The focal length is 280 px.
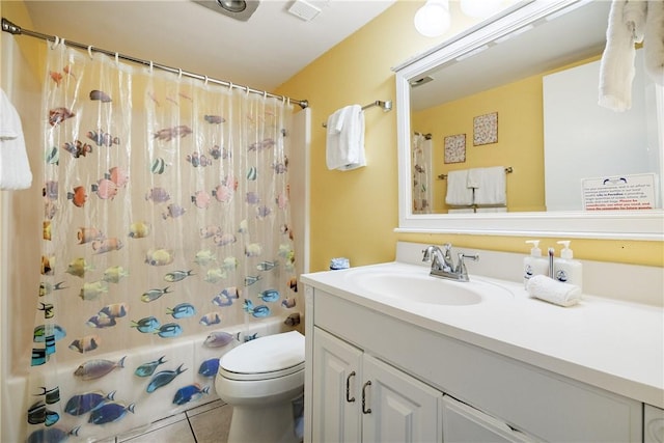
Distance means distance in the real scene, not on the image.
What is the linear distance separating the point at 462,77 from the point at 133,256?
6.01 ft

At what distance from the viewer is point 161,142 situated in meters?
1.54

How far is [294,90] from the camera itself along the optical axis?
7.36ft

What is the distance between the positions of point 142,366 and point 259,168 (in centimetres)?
130

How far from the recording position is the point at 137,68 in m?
1.50

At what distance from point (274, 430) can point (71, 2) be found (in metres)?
2.34

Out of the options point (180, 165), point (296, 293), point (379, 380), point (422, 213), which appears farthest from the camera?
point (296, 293)

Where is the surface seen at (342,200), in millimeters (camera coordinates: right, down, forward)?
(69, -131, 1771)

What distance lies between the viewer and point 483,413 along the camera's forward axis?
1.87 feet

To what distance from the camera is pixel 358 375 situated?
85 cm

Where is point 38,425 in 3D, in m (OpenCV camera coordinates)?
(-1.33, 0.93, 1.27)

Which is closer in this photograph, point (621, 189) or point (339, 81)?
point (621, 189)

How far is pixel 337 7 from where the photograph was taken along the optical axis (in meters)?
1.48

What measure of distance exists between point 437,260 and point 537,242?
1.09ft

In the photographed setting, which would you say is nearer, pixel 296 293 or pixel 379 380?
pixel 379 380

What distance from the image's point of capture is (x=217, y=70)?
2.12 metres

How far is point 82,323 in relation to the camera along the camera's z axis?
1.37 m

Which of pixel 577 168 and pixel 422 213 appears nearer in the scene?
pixel 577 168

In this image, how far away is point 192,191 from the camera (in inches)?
64.2

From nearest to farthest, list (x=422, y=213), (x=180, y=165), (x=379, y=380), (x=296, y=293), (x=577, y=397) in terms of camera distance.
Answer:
(x=577, y=397) → (x=379, y=380) → (x=422, y=213) → (x=180, y=165) → (x=296, y=293)

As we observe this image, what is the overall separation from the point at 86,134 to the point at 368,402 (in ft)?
5.59

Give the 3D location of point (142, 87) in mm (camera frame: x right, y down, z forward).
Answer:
(-1024, -724, 1515)

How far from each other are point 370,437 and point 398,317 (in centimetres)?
39
